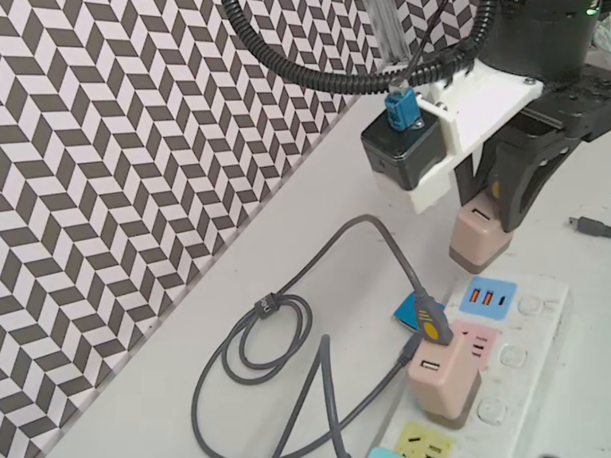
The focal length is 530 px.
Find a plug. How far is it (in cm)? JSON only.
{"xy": [444, 365], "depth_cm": 33.4}
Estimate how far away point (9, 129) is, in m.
0.505
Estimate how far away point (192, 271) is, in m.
0.654
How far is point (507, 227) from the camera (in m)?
0.362
